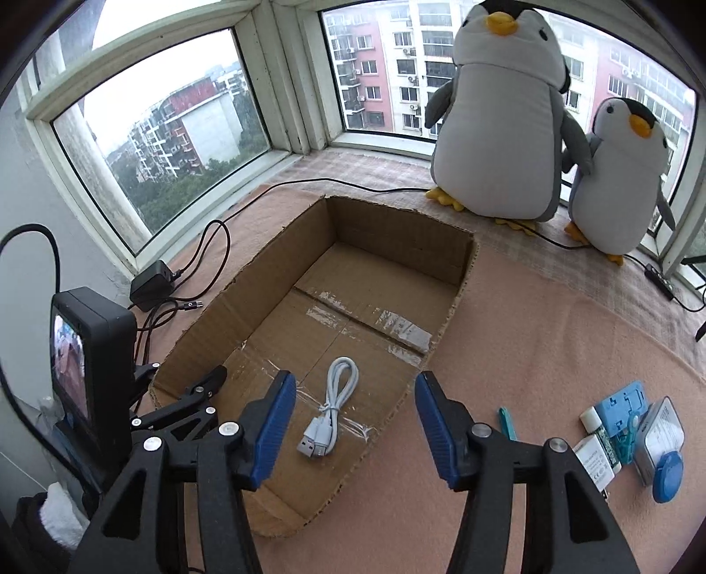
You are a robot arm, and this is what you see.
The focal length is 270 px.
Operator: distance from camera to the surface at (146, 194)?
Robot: 332 mm
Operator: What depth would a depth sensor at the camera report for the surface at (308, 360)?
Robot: 231 mm
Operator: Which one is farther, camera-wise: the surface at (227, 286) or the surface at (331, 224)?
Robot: the surface at (331, 224)
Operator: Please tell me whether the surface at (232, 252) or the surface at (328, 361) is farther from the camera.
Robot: the surface at (232, 252)
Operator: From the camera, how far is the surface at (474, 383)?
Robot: 200 mm
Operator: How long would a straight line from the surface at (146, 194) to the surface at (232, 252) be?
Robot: 217 mm
